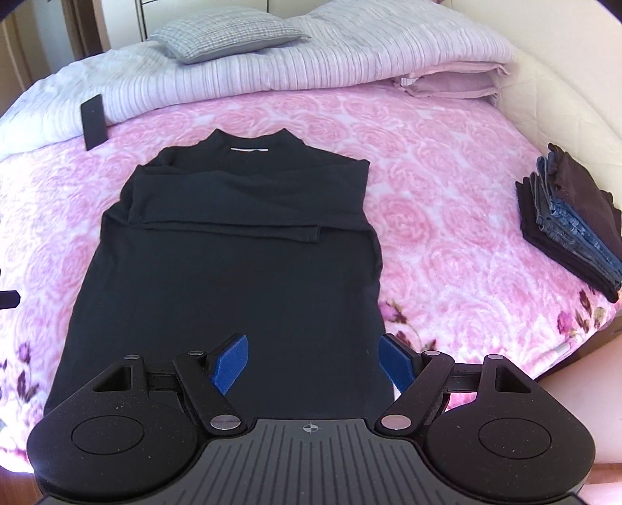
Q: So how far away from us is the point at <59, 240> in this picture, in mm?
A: Depth: 442 mm.
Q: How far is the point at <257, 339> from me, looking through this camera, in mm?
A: That's 370 mm.
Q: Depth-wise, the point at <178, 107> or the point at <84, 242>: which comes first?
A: The nearer one is the point at <84, 242>.
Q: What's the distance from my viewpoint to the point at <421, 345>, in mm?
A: Approximately 371 mm.
